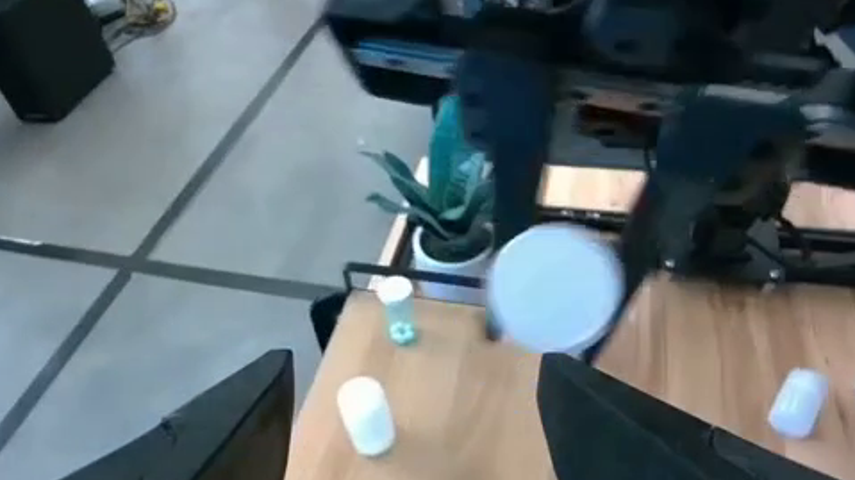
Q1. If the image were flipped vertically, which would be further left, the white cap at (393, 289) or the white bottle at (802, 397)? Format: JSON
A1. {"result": "the white cap"}

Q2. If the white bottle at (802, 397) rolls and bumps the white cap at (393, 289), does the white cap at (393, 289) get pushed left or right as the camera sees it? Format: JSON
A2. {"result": "left"}

